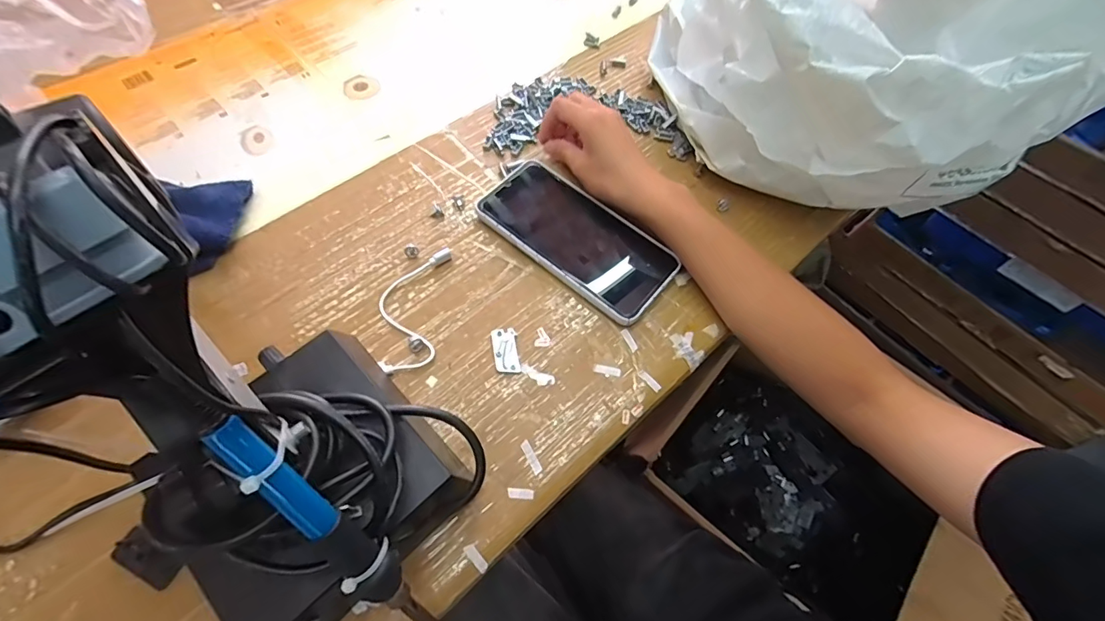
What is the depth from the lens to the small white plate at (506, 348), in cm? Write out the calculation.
Edges: (502, 328), (509, 373)
True size across the line of sight ≈ 3.4 cm
Size in the image = sqrt((509 - 502)^2 + (373 - 328)^2) = 46 px
Focal length ≈ 470 px
Depth = focal length * true size / size in the image = 470 * 3.4 / 46 = 34.7 cm
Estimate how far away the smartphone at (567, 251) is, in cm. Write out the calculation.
Edges: (501, 180), (657, 297)
True size across the line of sight ≈ 16.1 cm
Size in the image = sqrt((657 - 501)^2 + (297 - 180)^2) = 195 px
Depth = focal length * true size / size in the image = 470 * 16.1 / 195 = 38.8 cm
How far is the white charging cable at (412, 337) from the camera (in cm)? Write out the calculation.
Edges: (434, 252), (415, 369)
True size across the line of sight ≈ 9.0 cm
Size in the image = sqrt((434 - 415)^2 + (369 - 252)^2) = 119 px
Depth = focal length * true size / size in the image = 470 * 9.0 / 119 = 35.5 cm
